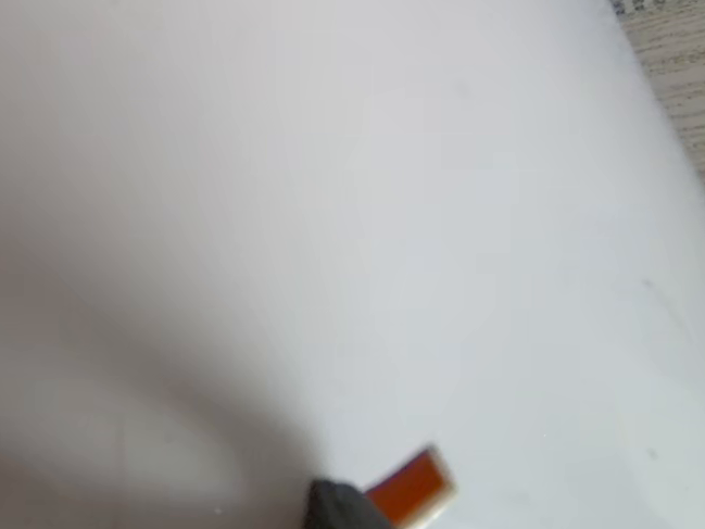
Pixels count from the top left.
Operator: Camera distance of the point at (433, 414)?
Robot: 115 mm.
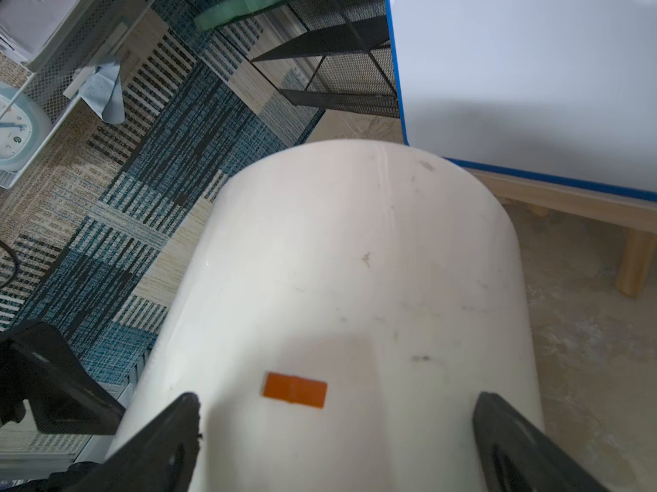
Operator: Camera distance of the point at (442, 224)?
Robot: 126 mm.
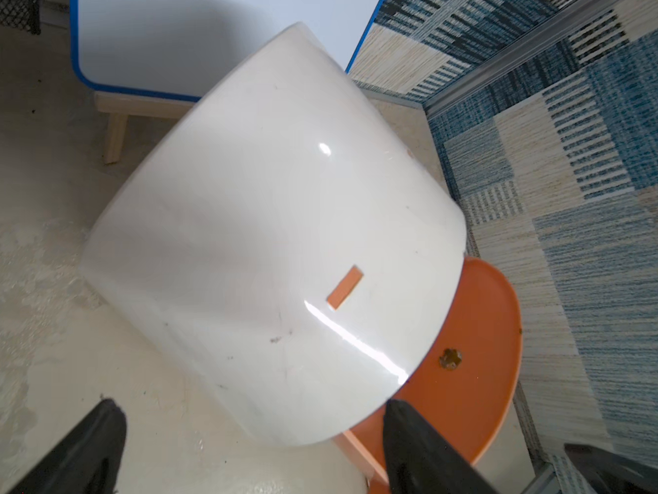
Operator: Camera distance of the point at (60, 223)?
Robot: 272 mm.
